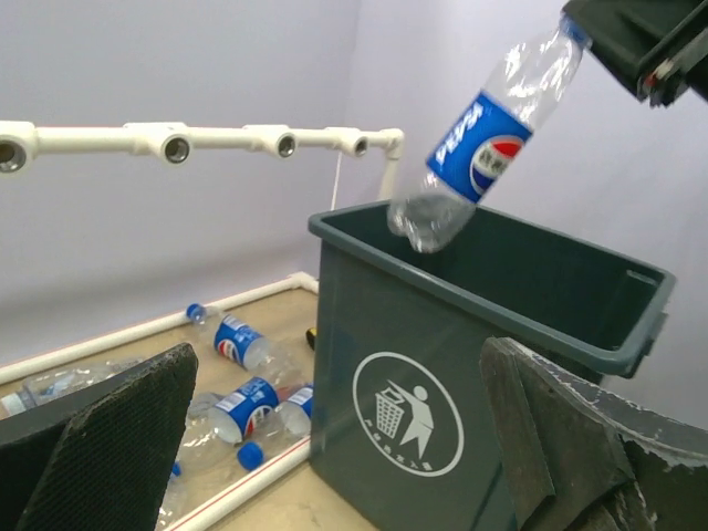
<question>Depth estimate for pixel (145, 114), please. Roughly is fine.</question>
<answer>72 centimeters</answer>
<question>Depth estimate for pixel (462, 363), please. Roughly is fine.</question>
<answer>40 centimeters</answer>
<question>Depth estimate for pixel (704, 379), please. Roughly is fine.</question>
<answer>70 centimeters</answer>
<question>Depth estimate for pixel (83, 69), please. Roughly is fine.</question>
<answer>63 centimeters</answer>
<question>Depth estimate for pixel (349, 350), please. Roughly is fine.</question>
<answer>50 centimeters</answer>
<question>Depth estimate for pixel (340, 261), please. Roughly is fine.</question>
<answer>47 centimeters</answer>
